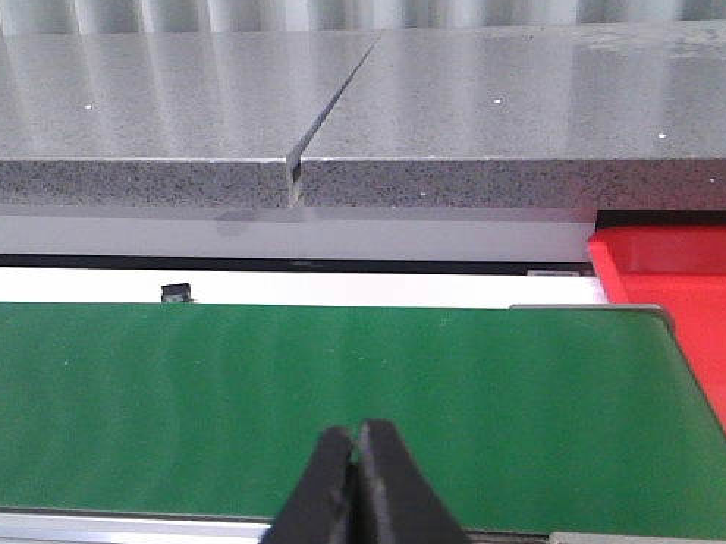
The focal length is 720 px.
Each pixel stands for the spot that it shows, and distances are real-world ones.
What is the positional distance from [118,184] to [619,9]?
79.1 centimetres

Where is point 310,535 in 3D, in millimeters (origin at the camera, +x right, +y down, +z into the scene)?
(-6, 29, 80)

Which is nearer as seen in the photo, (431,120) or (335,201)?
(335,201)

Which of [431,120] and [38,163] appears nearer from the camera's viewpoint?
[38,163]

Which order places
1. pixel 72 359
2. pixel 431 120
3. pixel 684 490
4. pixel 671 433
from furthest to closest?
pixel 431 120, pixel 72 359, pixel 671 433, pixel 684 490

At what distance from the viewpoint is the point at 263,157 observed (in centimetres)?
52.9

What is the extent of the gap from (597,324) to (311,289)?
0.246 meters

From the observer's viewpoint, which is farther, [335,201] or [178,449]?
[335,201]

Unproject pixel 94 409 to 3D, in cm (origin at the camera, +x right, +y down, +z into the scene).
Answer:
(-11.6, 5.9, 31.1)

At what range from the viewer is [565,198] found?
0.513 metres

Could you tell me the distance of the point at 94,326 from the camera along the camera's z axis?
37.2cm

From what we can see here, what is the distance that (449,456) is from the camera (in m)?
0.276

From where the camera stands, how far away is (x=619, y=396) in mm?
305

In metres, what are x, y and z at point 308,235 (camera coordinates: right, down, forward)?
(-0.043, -0.029, 0.565)

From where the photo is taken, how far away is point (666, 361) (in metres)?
0.327

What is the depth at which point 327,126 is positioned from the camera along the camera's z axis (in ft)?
1.952

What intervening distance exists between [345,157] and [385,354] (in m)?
0.222

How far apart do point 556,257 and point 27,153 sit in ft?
1.366

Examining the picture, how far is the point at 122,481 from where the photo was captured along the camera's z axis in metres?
0.271

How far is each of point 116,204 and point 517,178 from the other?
302 mm

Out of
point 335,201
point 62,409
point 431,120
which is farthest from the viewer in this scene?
point 431,120

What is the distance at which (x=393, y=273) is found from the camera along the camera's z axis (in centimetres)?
57.1

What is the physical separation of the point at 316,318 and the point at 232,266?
0.235 meters
